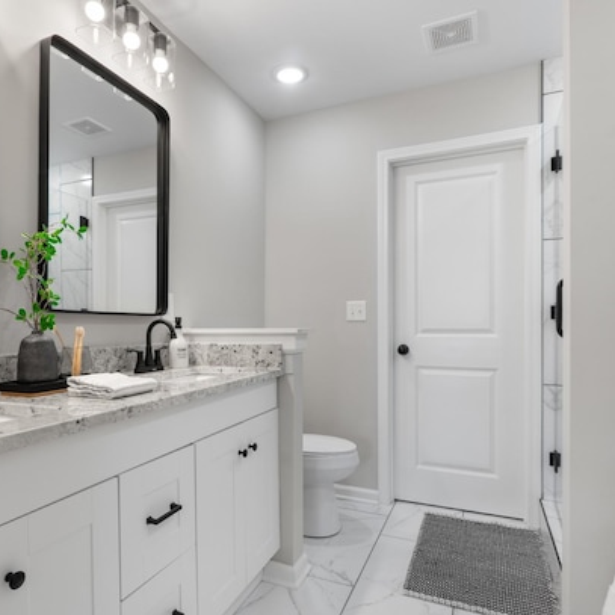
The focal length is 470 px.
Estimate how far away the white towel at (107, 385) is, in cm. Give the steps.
Endpoints: (67, 385), (159, 385)
True span ≈ 24.7 cm
Span in the image = 159 - 67 = 92 px
Distance from the camera = focal length · true span / span in the image = 470 · 24.7 / 92 = 126.2 cm
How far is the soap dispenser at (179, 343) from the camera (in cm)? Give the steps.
Endpoints: (177, 317), (179, 368)
True span ≈ 21.8 cm
Span in the image = √((179 - 177)² + (368 - 317)²) = 51 px
Distance from the camera = focal length · true span / span in the image = 470 · 21.8 / 51 = 200.9 cm
